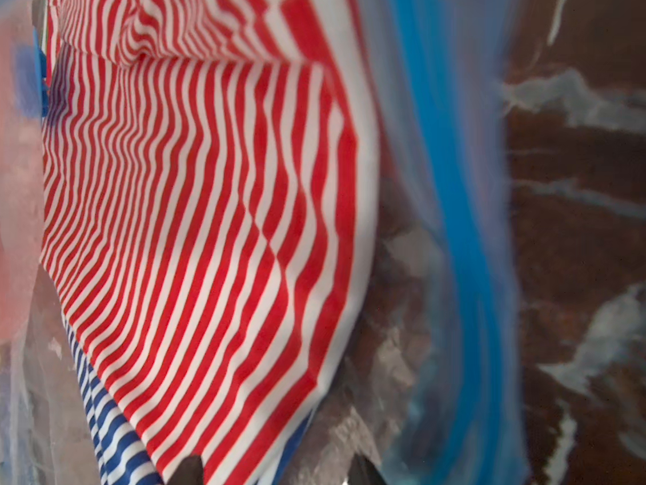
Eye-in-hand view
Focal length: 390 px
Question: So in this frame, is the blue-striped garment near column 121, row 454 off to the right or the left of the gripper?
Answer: left

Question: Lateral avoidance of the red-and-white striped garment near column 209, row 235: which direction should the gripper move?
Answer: right

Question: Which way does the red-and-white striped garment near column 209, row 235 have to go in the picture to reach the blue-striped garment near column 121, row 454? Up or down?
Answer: down

